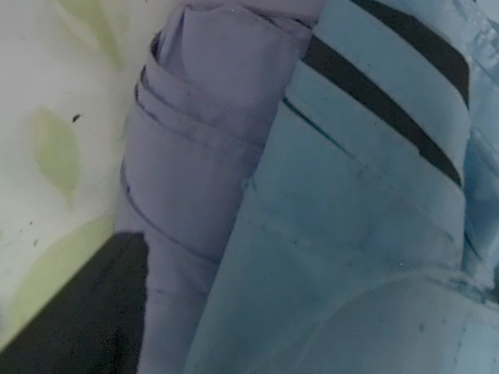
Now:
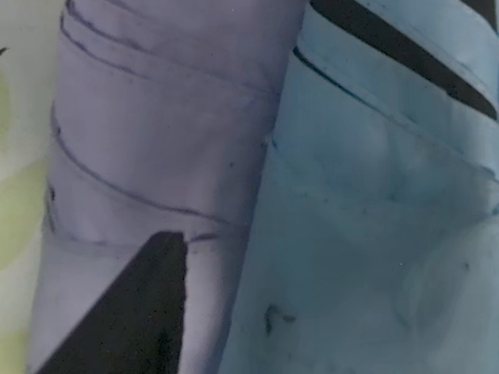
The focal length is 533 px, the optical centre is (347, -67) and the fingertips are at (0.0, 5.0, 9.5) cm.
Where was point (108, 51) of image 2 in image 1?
[175, 121]
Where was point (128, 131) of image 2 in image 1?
[189, 192]
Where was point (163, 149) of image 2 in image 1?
[216, 208]
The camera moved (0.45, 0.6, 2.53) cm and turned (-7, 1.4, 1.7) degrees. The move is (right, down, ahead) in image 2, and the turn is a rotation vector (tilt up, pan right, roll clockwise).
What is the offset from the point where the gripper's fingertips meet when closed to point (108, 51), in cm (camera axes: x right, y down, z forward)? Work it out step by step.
Match in image 1: (175, 121)
Lens distortion: small
With the camera's turn undone = (175, 121) rotated by (7, -1.4, -1.7) degrees = (171, 57)
Parallax in x = 171 - 108 = 63 px
Pixels from centre = 171 - 347 = -176 px
Depth = (focal length * move right - pixels from centre * move ahead) / parallax = (533 * 0.45 - (-176) * 2.53) / 63 = (239.85 - (-445.28)) / 63 = 685.13 / 63 = 10.9 cm
Right of the camera: about -4.9 cm
Down from the camera: about 2.2 cm
From the fingertips = (right, down, depth) - fingertips = (-4.9, 2.2, 10.9) - (0.0, 5.0, 9.5) = (-4.9, -2.8, 1.4) cm
Is that point where the fingertips would close? no
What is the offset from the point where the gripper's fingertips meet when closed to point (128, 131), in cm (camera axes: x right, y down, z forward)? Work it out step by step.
Match in image 1: (189, 192)
Lens distortion: small
With the camera's turn undone = (189, 192) rotated by (7, -1.4, -1.7) degrees = (190, 122)
Parallax in x = 190 - 128 = 62 px
Pixels from centre = 190 - 347 = -157 px
Depth = (focal length * move right - pixels from centre * move ahead) / parallax = (533 * 0.45 - (-157) * 2.53) / 62 = (239.85 - (-397.21)) / 62 = 637.06 / 62 = 10.3 cm
Right of the camera: about -4.2 cm
Down from the camera: about 3.6 cm
From the fingertips = (right, down, depth) - fingertips = (-4.2, 3.6, 10.3) - (0.0, 5.0, 9.5) = (-4.2, -1.4, 0.8) cm
Is that point where the fingertips would close? maybe
